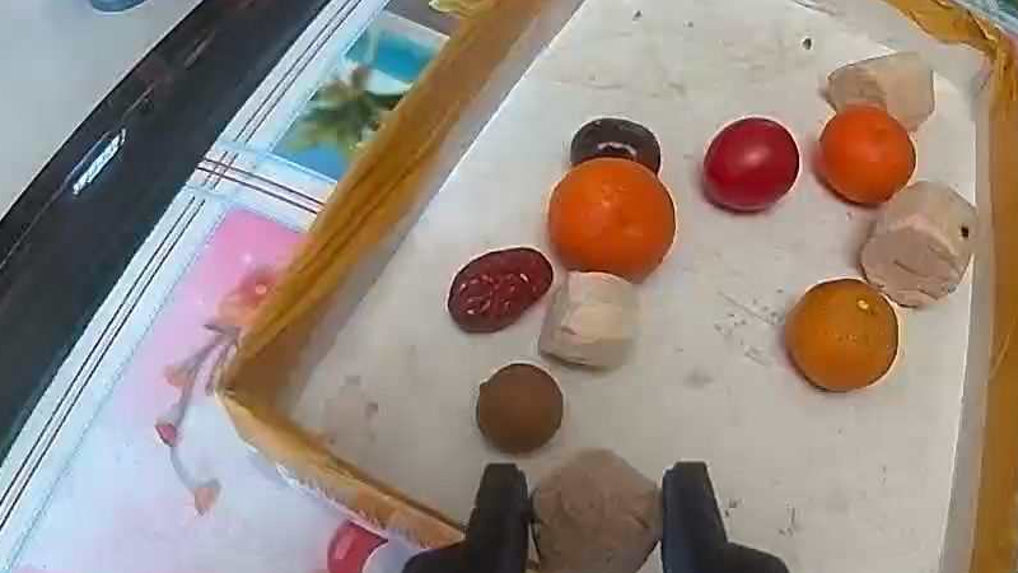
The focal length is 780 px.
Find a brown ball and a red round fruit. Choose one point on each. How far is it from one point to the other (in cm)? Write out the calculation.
Brown ball: pixel (521, 405), depth ~ 18.3 cm
Red round fruit: pixel (753, 158), depth ~ 24.3 cm
Gap across the image ~ 9.7 cm
Depth gap = 24.3 - 18.3 = 6.0 cm
Straight-line distance = sqrt(gap across the image**2 + depth gap**2) = sqrt(9.7**2 + 6.0**2) = 11.4 cm
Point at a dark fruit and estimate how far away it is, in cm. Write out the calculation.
Position in the image: (612, 135)
Opposite edges: (573, 139), (659, 147)
Apparent span = sqrt((659 - 573)**2 + (147 - 139)**2) = 86 px
True span ~ 2.7 cm
Distance = focal length * true span / apparent span = 780 * 2.7 / 86 = 24.5 cm
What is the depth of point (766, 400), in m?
0.219
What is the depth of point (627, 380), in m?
0.214
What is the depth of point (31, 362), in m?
0.174
